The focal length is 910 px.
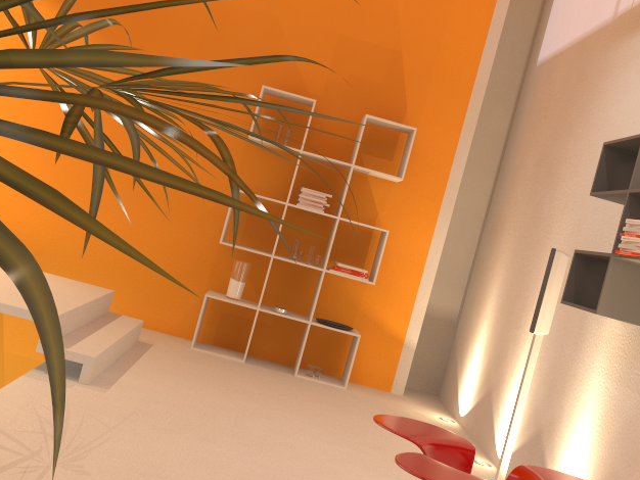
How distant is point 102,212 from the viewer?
699 centimetres

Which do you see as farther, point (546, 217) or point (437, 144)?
point (437, 144)

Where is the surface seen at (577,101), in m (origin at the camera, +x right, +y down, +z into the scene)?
(1.65, -0.89, 5.76)

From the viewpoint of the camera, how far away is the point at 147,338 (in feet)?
21.7

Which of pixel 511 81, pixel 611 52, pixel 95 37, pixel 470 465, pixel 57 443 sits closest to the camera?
pixel 57 443

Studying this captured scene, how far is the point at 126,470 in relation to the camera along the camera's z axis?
11.6ft

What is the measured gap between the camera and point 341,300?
7.08 meters

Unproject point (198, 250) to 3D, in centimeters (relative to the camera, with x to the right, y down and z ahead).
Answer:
(-93, 8, 702)

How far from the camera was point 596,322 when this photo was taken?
175 inches

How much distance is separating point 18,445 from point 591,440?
97.2 inches

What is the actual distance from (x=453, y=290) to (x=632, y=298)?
384 cm

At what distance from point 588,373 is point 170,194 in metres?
3.73

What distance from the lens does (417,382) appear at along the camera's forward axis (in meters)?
7.63

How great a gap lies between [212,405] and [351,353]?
202cm

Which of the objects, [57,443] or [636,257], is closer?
[57,443]

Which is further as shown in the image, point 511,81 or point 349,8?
point 511,81

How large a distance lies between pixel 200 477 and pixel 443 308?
13.9ft

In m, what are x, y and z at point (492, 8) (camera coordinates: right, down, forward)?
(1.36, -1.82, 7.07)

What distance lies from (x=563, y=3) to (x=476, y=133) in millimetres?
1315

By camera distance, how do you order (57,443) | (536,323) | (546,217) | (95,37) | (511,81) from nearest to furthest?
(57,443), (536,323), (546,217), (95,37), (511,81)

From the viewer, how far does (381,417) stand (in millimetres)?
3556

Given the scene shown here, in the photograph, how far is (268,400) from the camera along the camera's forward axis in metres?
5.56

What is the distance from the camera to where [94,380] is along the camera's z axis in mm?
4873
